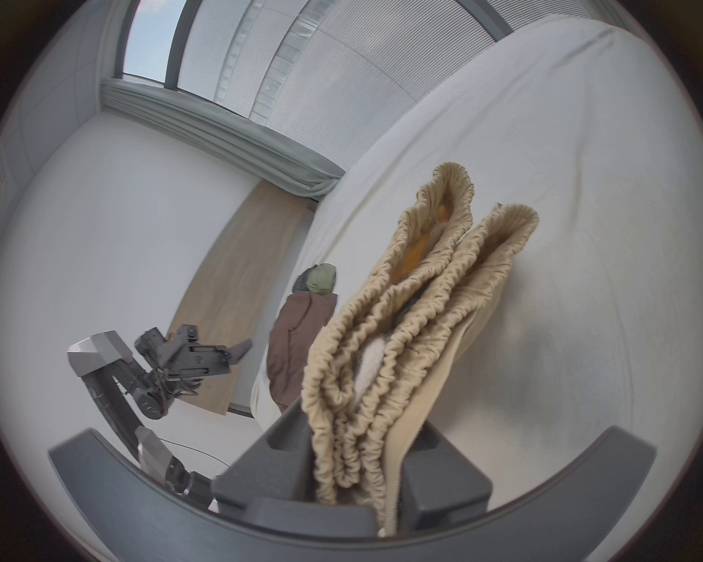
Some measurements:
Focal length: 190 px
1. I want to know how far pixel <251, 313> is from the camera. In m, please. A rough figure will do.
The distance between the camera and pixel <251, 313> comes out to 0.92 m.
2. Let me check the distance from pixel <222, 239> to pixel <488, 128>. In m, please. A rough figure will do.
Taking depth into account, pixel <222, 239> and pixel <488, 128> are 1.22 m apart.
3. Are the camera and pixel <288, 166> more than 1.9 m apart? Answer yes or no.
no
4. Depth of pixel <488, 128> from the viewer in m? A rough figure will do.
Along the camera's viewing axis, pixel <488, 128> is 0.25 m out.
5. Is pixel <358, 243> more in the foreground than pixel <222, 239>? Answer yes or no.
yes
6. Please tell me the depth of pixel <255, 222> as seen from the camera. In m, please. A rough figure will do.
Along the camera's viewing axis, pixel <255, 222> is 1.09 m out.
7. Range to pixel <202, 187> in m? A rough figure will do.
Pixel <202, 187> is at a depth of 0.96 m.
